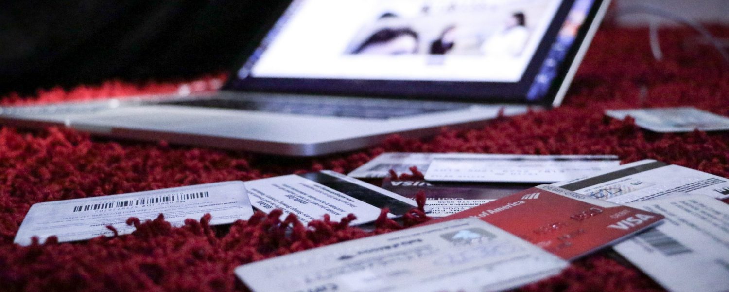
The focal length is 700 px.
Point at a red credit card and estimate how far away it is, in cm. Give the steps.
Pixel: (561, 220)
Edges: (430, 222), (655, 224)
Apparent size = √((655 − 430)² + (224 − 222)²) = 225 px
True size ≈ 6.0 cm
Distance = focal length × true size ÷ apparent size = 700 × 6.0 ÷ 225 = 18.7 cm
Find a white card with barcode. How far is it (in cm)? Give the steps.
Pixel: (132, 205)
Edges: (21, 225), (246, 196)
Apparent size = √((246 − 21)² + (225 − 196)²) = 227 px
True size ≈ 6.9 cm
Distance = focal length × true size ÷ apparent size = 700 × 6.9 ÷ 227 = 21.3 cm
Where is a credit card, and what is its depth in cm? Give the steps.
Pixel: (426, 159)
Edges: (348, 174), (616, 157)
Apparent size = √((616 − 348)² + (174 − 157)²) = 269 px
True size ≈ 9.9 cm
Distance = focal length × true size ÷ apparent size = 700 × 9.9 ÷ 269 = 25.8 cm
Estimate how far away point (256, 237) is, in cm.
19.2
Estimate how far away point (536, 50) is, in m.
0.342
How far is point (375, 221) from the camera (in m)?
0.199
